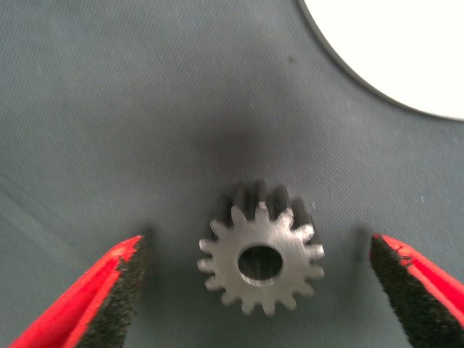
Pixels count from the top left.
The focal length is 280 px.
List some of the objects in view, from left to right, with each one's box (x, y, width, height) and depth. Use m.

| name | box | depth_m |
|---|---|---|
| metal gear | [198, 182, 126, 134] | 0.101 |
| white round plate | [299, 0, 165, 120] | 0.084 |

